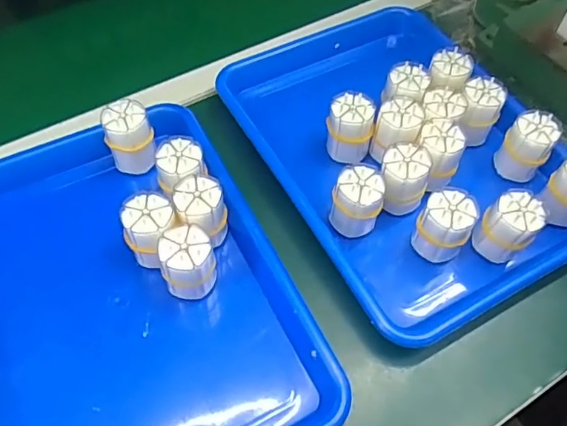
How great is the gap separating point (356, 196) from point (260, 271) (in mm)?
98

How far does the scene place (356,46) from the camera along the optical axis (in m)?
0.58

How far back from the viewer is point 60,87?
80.8 centimetres

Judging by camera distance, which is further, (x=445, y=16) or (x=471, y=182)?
(x=445, y=16)

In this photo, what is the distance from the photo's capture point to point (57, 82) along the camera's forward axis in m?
0.80

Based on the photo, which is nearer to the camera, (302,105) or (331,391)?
(331,391)

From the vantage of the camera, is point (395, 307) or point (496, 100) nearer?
point (395, 307)

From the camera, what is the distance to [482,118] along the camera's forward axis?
18.75 inches

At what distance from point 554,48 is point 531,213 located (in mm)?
236

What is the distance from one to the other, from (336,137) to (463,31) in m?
0.26

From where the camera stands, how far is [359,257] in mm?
446

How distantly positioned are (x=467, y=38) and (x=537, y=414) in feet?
1.50

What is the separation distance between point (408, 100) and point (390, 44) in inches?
6.40

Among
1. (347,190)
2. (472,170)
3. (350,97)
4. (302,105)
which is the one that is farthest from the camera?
(302,105)

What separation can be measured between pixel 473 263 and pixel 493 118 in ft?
0.45

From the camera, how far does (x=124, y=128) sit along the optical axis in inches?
17.36

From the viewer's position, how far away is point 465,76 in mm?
485

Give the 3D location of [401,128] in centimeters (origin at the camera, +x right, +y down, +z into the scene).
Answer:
(10.2, -7.3, 45.1)

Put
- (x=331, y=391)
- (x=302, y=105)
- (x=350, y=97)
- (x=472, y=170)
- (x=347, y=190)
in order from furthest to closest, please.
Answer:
(x=302, y=105) > (x=472, y=170) > (x=350, y=97) > (x=347, y=190) > (x=331, y=391)

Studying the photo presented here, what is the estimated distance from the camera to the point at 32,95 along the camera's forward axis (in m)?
0.80

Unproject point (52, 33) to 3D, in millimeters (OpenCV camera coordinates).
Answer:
(-336, -261, 759)

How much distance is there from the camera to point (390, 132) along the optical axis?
1.511ft

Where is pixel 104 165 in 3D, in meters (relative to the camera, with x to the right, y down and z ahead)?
(-0.168, -0.045, 0.489)
